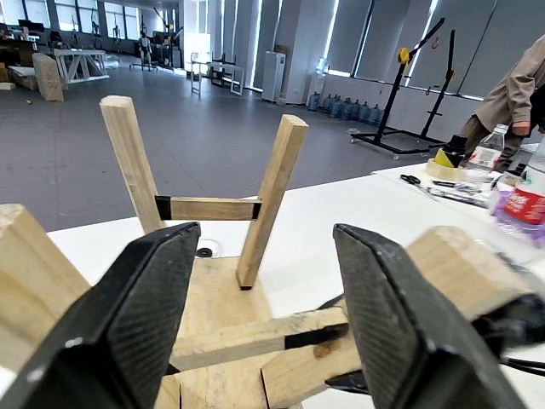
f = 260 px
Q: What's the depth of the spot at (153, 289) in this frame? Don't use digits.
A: Seven centimetres
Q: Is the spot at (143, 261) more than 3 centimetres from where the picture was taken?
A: Yes
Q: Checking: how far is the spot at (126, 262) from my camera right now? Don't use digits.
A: Seven centimetres
